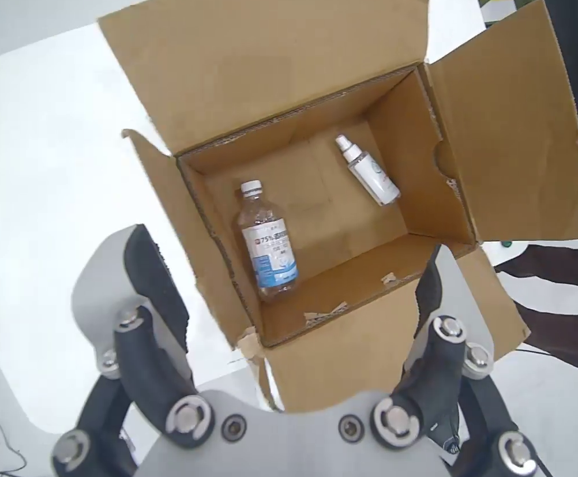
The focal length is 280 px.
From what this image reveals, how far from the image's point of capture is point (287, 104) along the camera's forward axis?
0.284 metres

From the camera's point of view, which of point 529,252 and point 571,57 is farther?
point 529,252

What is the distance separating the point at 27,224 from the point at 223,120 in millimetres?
372

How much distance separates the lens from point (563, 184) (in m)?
0.242

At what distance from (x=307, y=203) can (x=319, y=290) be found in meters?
0.148

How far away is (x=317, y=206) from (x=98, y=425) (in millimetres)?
415

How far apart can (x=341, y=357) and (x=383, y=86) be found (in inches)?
13.06

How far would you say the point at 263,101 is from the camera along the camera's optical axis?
27.5 centimetres

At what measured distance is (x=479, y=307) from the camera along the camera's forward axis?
1.038 feet

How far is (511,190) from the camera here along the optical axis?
28.4cm

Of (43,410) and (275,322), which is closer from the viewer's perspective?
(275,322)

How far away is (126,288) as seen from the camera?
3.26 inches

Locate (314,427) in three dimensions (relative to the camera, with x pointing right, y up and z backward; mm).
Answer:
(5, -39, -55)

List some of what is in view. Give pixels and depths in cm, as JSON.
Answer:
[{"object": "cardboard box", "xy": [282, 41], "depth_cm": 24.8}]

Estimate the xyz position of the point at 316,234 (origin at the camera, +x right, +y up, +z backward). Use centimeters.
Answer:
(4.8, 0.7, -46.6)

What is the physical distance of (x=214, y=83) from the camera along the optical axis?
0.252m

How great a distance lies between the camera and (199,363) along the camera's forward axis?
0.467m

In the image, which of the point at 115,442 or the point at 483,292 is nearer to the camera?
the point at 115,442
